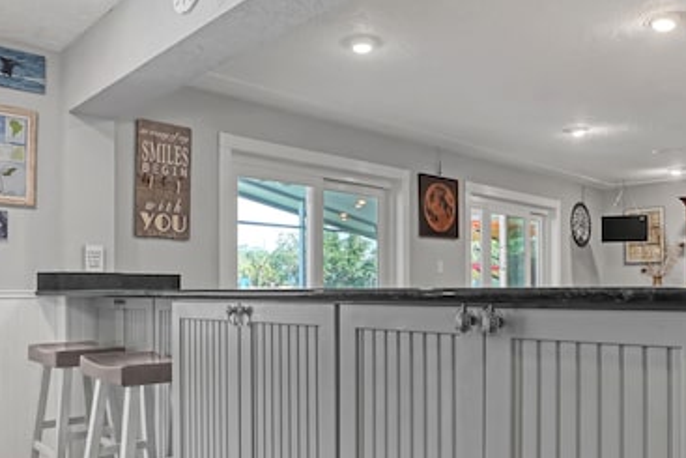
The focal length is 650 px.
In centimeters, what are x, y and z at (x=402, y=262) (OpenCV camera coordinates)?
(51, 29, 548)

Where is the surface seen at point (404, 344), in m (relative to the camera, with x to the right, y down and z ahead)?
(0.14, 0.26, 1.42)

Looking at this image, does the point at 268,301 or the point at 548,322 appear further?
the point at 268,301

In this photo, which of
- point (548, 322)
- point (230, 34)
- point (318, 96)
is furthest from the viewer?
point (318, 96)

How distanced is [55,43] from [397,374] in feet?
9.71

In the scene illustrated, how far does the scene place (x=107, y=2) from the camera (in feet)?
10.2

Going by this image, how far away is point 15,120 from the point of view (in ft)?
11.3

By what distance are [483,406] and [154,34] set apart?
2.24 metres

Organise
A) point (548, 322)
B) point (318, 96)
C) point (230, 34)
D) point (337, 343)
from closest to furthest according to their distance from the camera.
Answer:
point (548, 322)
point (337, 343)
point (230, 34)
point (318, 96)

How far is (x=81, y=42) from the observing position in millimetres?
3455

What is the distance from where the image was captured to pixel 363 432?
1495mm

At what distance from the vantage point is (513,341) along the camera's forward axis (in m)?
1.21

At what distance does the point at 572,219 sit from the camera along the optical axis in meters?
7.60

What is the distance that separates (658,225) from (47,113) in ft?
22.1

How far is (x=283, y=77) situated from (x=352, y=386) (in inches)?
115

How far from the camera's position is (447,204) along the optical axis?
5.94 meters

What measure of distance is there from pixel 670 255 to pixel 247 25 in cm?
674

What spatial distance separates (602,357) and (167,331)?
2.16 metres

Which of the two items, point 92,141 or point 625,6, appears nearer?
point 625,6

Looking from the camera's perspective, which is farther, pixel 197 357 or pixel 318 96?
pixel 318 96

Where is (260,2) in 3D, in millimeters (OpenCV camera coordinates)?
(-280, -768, 2296)

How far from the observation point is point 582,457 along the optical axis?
110cm

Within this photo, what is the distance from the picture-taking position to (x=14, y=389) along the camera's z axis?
3.39 meters
